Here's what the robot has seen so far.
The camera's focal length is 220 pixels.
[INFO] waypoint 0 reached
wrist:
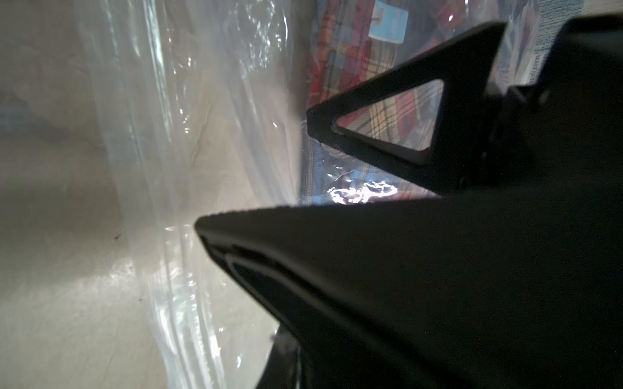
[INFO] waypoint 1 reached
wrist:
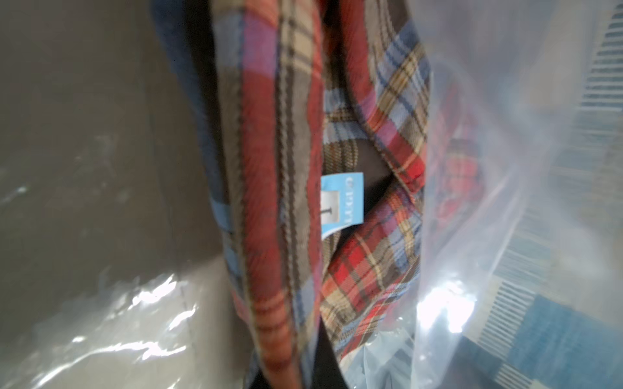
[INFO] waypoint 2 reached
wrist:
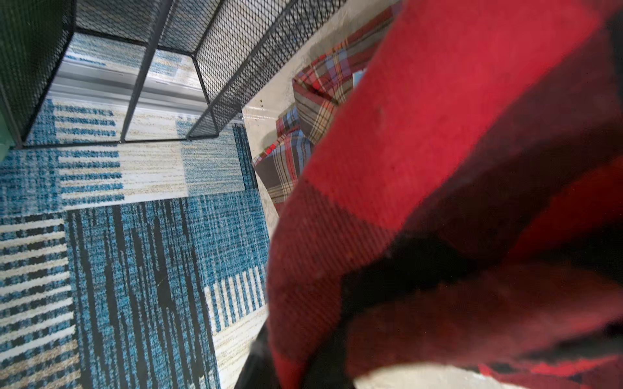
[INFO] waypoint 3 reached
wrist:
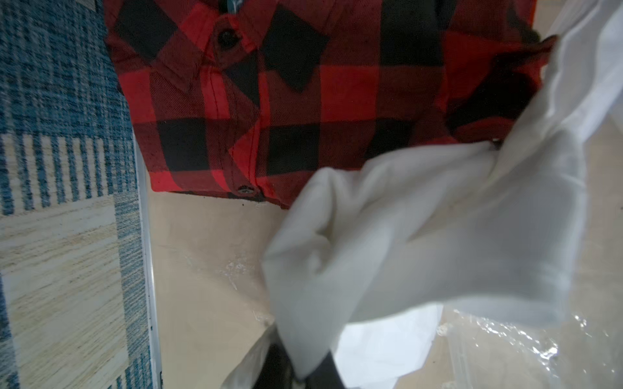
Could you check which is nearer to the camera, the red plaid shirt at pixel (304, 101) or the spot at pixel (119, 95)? The red plaid shirt at pixel (304, 101).
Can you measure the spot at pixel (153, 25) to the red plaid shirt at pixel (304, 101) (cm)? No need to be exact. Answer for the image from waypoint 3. 11 cm.
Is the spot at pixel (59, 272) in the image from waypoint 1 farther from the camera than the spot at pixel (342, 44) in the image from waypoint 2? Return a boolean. False
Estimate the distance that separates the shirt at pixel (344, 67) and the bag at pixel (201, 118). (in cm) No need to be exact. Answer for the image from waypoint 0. 9 cm.
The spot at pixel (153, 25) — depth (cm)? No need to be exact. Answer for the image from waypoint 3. 15 cm.
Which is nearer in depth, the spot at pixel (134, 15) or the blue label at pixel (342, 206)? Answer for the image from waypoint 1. The spot at pixel (134, 15).
